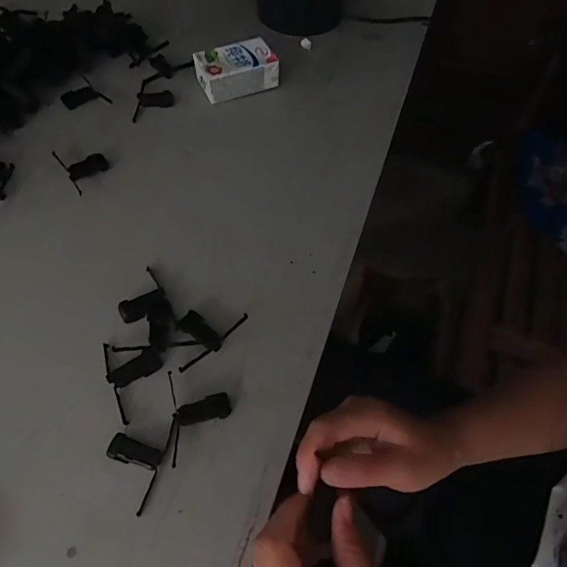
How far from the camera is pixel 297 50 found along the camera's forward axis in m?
0.721

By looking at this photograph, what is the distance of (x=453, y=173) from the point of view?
1170mm

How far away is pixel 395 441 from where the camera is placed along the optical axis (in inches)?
11.57

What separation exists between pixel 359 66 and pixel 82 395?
2.186 feet

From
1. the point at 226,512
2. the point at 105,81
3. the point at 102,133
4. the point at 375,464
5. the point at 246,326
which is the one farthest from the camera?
the point at 105,81

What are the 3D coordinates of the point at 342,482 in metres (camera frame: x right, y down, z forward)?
(0.037, 0.125, 0.278)

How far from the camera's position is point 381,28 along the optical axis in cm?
77.9

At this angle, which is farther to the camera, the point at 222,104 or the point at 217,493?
the point at 222,104

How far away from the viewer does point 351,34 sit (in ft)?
2.509

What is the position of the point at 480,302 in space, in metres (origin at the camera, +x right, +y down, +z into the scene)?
(0.355, 0.034, 0.797)

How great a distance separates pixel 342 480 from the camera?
279mm

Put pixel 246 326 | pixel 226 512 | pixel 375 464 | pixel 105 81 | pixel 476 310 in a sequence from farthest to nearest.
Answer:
pixel 476 310, pixel 105 81, pixel 246 326, pixel 226 512, pixel 375 464

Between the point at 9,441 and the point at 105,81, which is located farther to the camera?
the point at 105,81

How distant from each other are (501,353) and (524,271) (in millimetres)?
190

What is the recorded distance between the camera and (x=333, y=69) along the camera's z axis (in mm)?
731

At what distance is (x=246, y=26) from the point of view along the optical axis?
0.734 metres

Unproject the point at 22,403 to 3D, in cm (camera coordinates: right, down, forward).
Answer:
(-23.7, 10.9, 40.2)

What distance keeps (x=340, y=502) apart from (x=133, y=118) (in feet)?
1.830

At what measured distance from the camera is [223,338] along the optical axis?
43.5 centimetres

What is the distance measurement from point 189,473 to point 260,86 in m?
0.529

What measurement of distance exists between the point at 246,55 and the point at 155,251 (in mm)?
335

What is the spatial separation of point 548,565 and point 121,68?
793 mm

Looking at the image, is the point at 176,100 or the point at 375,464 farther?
the point at 176,100
